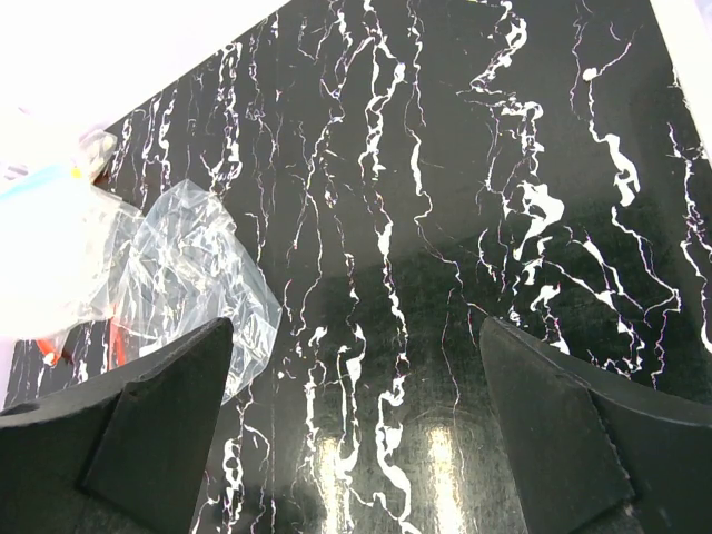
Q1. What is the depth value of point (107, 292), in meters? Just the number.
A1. 0.564

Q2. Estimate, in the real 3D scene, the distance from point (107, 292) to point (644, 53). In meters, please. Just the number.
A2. 0.613

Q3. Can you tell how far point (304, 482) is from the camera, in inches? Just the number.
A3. 14.0

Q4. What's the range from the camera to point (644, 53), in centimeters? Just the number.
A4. 28.8

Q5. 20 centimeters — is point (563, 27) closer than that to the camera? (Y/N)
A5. N

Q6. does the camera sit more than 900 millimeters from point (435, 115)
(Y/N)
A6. N

